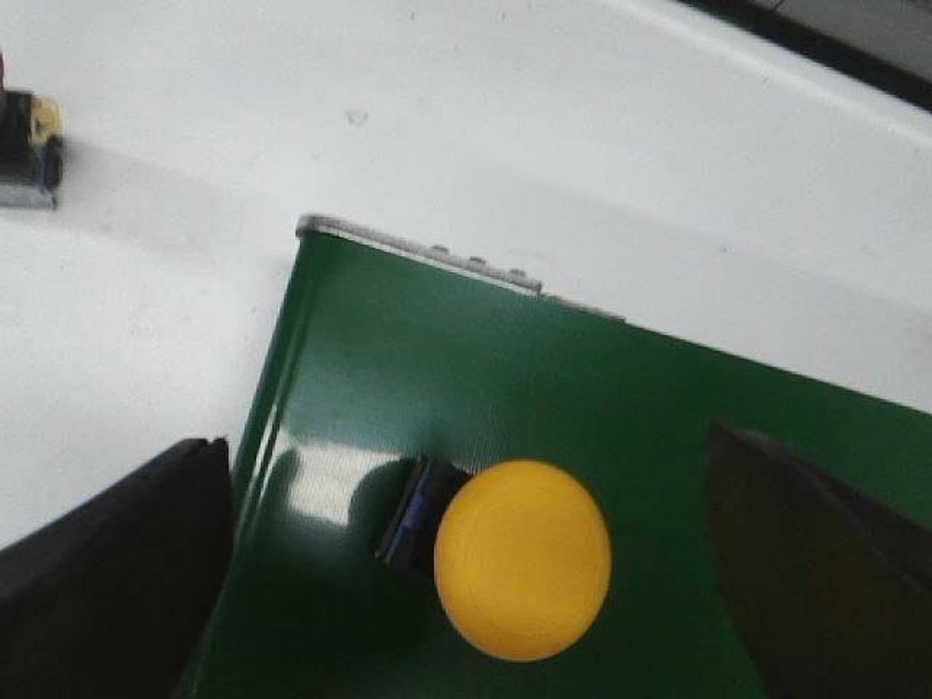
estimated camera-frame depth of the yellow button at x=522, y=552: 15.3 centimeters
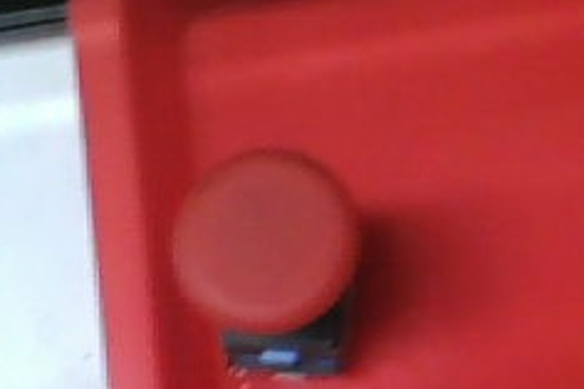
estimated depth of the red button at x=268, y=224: 24.9 centimeters
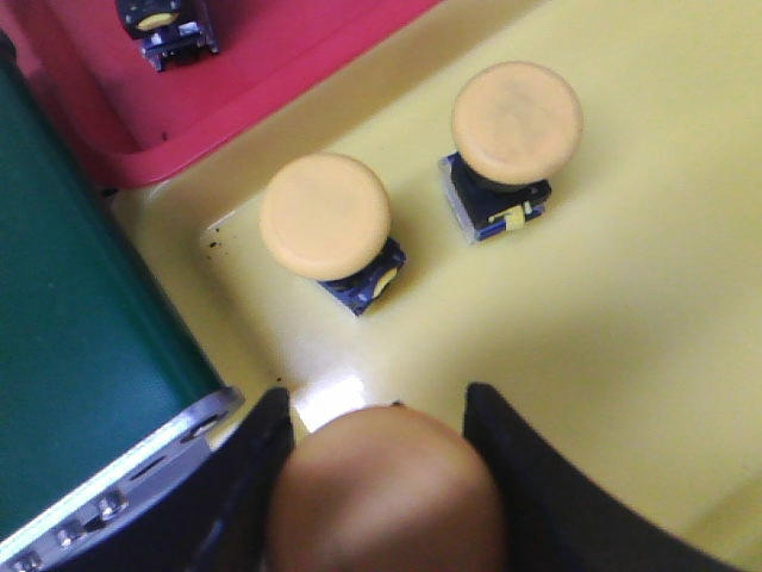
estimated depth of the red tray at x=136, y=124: 26.7 centimeters
